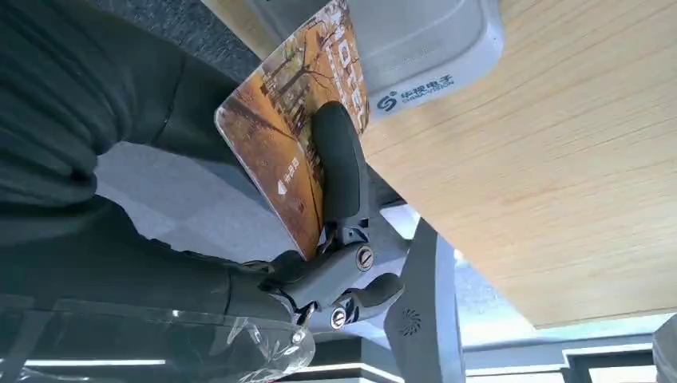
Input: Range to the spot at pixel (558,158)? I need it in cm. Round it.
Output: Looks like 22 centimeters.
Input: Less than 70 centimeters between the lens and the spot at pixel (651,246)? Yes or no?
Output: yes
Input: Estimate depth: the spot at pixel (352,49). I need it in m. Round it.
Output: The camera is 0.14 meters from the spot at pixel (352,49).
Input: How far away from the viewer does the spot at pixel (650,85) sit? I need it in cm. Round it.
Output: The spot at pixel (650,85) sits about 18 centimeters away.
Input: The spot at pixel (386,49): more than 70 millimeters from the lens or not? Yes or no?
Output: yes
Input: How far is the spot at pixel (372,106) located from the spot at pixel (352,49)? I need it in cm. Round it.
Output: About 3 centimeters apart.
